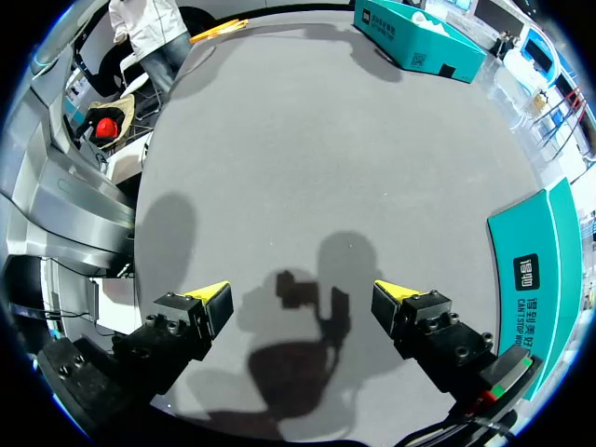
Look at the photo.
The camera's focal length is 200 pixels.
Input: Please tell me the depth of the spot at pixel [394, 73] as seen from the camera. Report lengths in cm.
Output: About 34.4 cm.
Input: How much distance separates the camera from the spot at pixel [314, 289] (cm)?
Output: About 22.5 cm.
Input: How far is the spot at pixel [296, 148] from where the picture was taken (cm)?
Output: About 28.4 cm.
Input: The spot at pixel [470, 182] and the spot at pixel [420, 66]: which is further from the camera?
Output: The spot at pixel [420, 66].
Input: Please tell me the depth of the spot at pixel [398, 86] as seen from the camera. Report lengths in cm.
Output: About 32.7 cm.
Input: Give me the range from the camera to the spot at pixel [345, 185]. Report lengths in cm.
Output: About 26.2 cm.
